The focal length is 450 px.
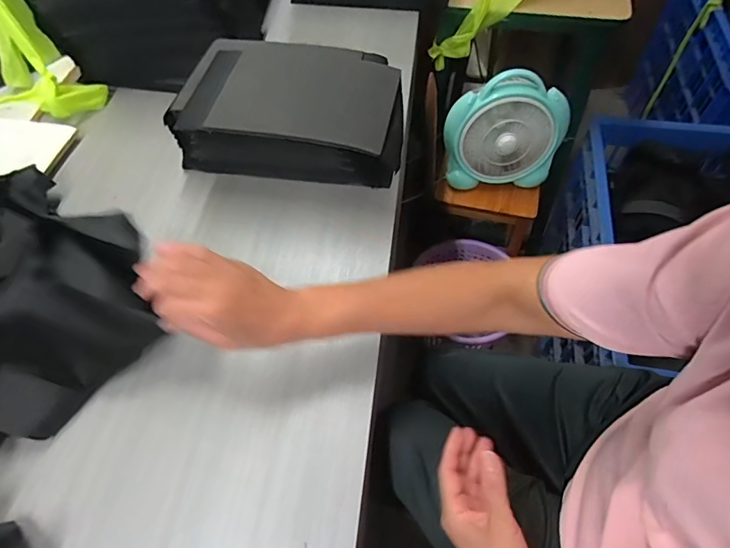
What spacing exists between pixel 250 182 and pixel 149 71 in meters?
0.27

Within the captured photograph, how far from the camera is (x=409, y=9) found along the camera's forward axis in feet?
2.73

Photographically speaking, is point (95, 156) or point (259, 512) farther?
point (95, 156)

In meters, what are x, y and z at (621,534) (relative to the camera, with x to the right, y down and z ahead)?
(0.192, 0.195, 0.337)

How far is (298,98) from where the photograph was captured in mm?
546

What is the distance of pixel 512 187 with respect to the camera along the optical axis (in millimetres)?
981

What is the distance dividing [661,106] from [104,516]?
1.72 m

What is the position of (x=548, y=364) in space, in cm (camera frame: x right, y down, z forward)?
(26.2, 12.9, 64.4)

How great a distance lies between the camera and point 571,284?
339 mm

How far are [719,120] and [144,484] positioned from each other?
1.43 metres

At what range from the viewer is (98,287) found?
40.8cm

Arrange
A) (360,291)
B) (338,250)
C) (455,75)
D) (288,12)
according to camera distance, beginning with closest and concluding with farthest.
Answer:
(360,291), (338,250), (288,12), (455,75)

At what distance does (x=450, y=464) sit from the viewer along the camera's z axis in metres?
0.44

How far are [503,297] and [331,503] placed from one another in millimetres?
257

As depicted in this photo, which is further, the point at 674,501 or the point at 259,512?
the point at 259,512

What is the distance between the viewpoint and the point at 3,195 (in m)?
0.58

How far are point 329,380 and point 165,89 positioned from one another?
564 mm

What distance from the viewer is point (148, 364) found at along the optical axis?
504mm

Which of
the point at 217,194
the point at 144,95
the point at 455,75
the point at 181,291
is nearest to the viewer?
the point at 181,291

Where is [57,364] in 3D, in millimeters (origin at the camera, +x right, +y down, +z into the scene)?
(-315, 93, 462)

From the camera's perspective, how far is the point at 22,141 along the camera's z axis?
0.67 m

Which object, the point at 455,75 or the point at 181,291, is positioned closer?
the point at 181,291

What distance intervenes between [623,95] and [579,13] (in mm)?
1128
